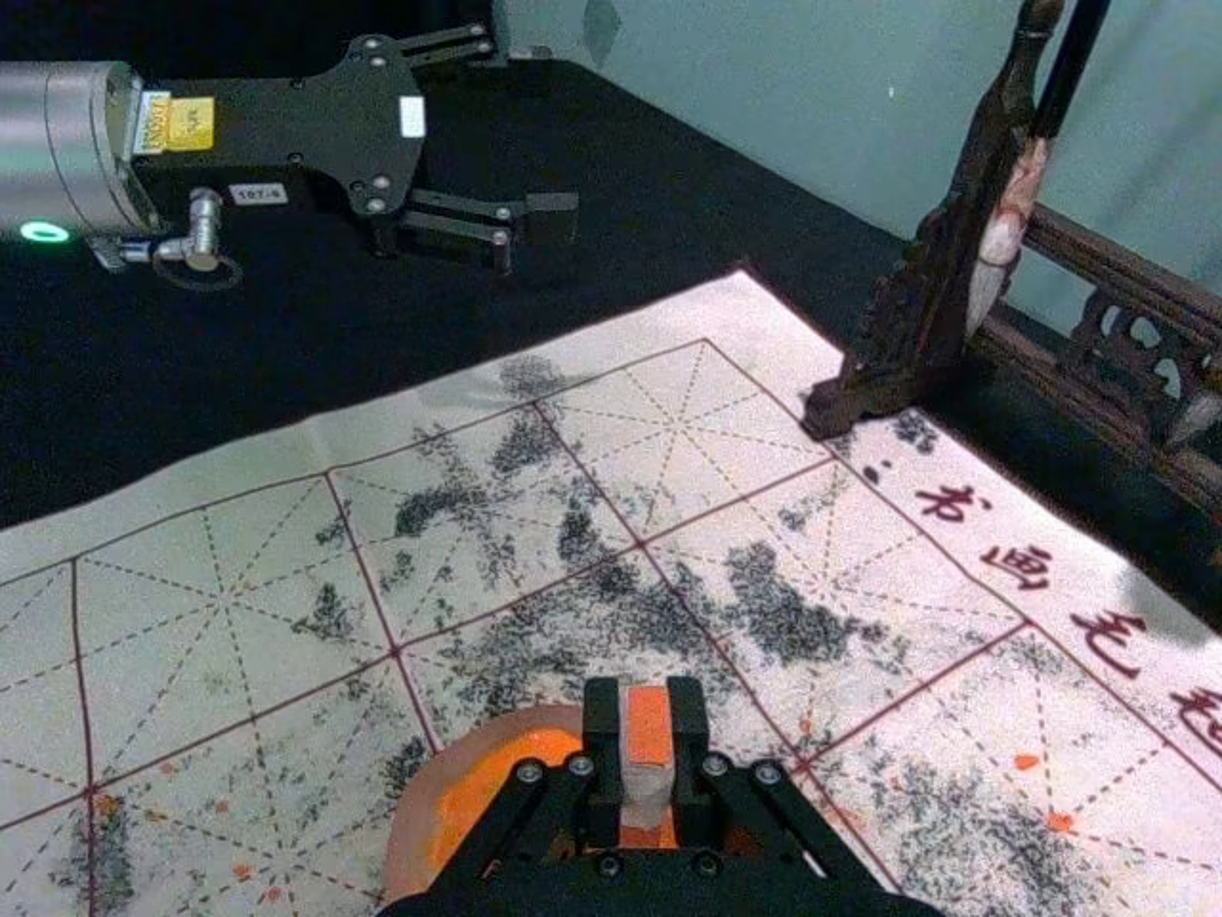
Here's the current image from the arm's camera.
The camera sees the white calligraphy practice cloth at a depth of 10.1 inches.
